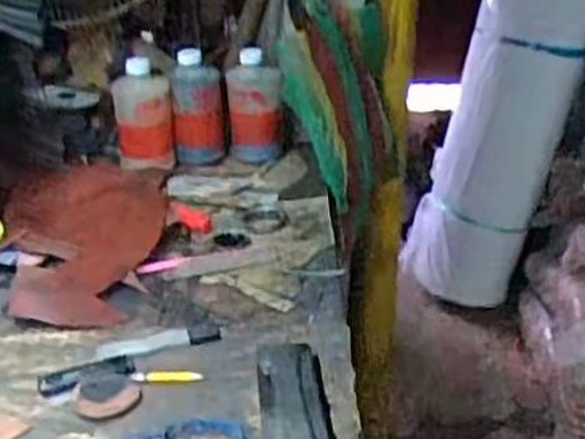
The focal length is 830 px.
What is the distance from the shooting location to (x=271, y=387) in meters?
0.70

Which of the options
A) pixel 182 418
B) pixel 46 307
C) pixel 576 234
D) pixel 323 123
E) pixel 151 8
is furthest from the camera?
pixel 576 234

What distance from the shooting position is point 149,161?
111.2 centimetres

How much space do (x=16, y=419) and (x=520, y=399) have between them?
1.47 meters

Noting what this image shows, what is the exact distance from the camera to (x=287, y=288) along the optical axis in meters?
0.88

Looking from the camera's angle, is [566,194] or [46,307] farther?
[566,194]

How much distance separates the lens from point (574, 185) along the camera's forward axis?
2.09 meters

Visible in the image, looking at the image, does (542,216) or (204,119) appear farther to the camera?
(542,216)

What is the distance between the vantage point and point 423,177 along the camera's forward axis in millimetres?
2423

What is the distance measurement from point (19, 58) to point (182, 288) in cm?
32.1

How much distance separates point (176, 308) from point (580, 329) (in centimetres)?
122.3

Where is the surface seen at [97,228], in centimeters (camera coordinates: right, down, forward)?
(-22.4, 1.0, 95.5)

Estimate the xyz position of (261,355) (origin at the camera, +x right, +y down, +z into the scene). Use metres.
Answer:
(-0.028, 0.122, 0.744)

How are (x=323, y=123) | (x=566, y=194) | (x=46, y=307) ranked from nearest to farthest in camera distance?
1. (x=46, y=307)
2. (x=323, y=123)
3. (x=566, y=194)

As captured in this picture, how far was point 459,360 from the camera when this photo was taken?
2136mm

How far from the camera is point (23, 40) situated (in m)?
0.91

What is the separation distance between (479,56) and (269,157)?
1.09 metres

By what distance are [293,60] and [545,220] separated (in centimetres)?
113.0

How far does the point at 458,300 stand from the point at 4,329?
1.63 metres

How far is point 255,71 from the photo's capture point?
3.608ft

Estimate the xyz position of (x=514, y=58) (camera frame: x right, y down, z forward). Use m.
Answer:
(0.553, -0.401, 2.048)

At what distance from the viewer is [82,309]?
0.83 m

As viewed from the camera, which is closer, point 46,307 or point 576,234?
point 46,307
